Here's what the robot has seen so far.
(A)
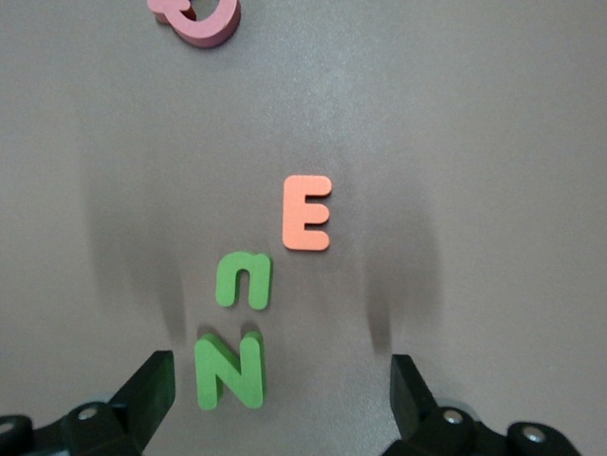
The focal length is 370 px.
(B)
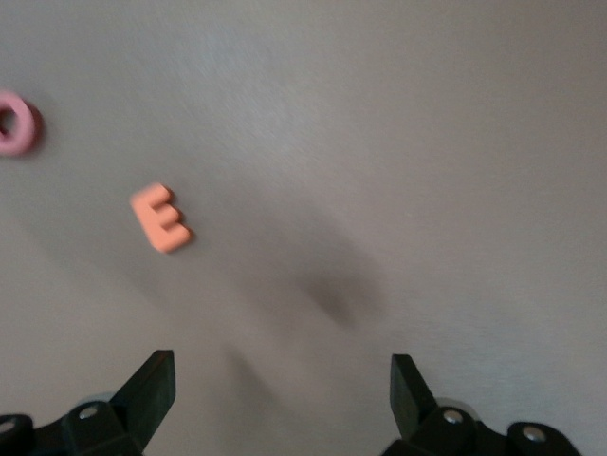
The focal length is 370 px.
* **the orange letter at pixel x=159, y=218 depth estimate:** 189 mm
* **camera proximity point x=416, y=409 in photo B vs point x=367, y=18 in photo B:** Point x=416, y=409 in photo B
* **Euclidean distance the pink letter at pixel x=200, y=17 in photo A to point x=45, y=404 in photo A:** 194 mm
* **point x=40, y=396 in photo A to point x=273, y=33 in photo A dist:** 201 mm
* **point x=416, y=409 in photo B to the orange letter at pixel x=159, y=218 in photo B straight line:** 147 mm
